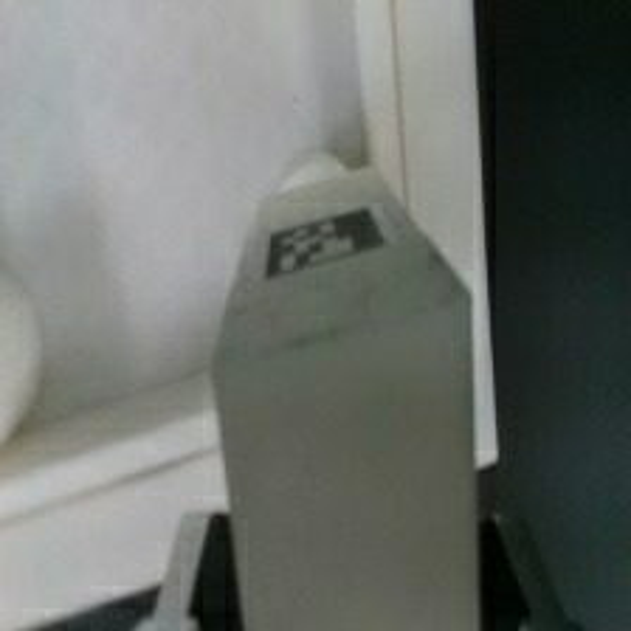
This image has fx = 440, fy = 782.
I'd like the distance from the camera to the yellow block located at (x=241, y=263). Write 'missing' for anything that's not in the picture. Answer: missing
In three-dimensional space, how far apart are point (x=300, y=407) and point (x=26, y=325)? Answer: 13.1 cm
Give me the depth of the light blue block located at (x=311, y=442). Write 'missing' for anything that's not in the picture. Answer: missing
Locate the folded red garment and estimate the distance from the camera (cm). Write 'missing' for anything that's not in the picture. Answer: missing
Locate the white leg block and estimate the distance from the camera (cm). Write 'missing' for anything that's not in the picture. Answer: (x=339, y=395), 6.3 cm
